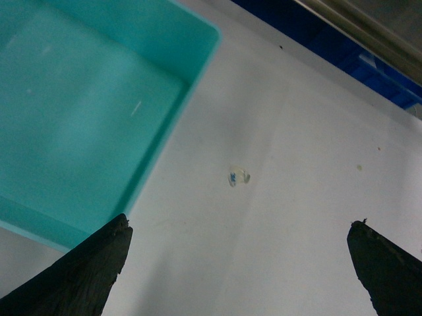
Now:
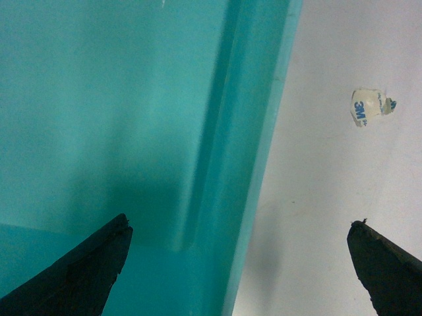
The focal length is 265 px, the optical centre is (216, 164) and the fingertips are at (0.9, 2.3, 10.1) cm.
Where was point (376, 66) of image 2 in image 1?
[243, 156]
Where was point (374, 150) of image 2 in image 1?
[238, 202]
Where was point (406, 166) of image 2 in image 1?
[256, 217]
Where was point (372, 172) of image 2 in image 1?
[237, 216]
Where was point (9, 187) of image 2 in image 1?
out of view
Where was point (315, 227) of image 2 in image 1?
[197, 244]
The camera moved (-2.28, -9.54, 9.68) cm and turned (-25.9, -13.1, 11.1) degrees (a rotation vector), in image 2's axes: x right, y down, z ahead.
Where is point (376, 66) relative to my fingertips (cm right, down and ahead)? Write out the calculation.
Same point in image 1: (243, 156)
Lens distortion: small
Without the rotation = (243, 156) rotated by (25.9, 13.1, -11.1) degrees = (300, 8)
Disparity in x = 300 − 376 = -76 px
Pixels from centre = 300 − 216 = 84 px
Depth = (focal length × move right − pixels from centre × move ahead) ÷ disparity = (265 × (-2.28) − 84 × 9.68) ÷ (-76) = (-604.2 − 813.12) ÷ (-76) = -1417.32 ÷ (-76) = 18.6 cm
Right of the camera = (x − centre x) × depth ÷ focal length = (376 − 216) × 18.6 ÷ 265 = 11.2 cm
Down from the camera = (y − centre y) × depth ÷ focal length = (66 − 164) × 18.6 ÷ 265 = -6.9 cm
Offset = (right, down, depth) − fingertips = (11.2, -6.9, 18.6) − (0.9, 2.3, 10.1) = (10.3, -9.2, 8.5) cm
Between the fingers? no
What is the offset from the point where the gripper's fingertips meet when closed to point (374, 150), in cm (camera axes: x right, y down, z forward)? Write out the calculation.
Same point in image 1: (238, 202)
Lens distortion: small
Without the rotation = (238, 202) rotated by (25.9, 13.1, -11.1) degrees = (300, 66)
Disparity in y = 66 − 150 = -84 px
Pixels from centre = 66 − 164 = -98 px
Depth = (focal length × move down − pixels from centre × move ahead) ÷ disparity = (265 × (-9.54) − (-98) × 9.68) ÷ (-84) = (-2528.1 − (-948.64)) ÷ (-84) = -1579.46 ÷ (-84) = 18.8 cm
Right of the camera = (x − centre x) × depth ÷ focal length = (374 − 216) × 18.8 ÷ 265 = 11.2 cm
Down from the camera = (y − centre y) × depth ÷ focal length = (150 − 164) × 18.8 ÷ 265 = -1.0 cm
Offset = (right, down, depth) − fingertips = (11.2, -1.0, 18.8) − (0.9, 2.3, 10.1) = (10.3, -3.3, 8.7) cm
Between the fingers? no
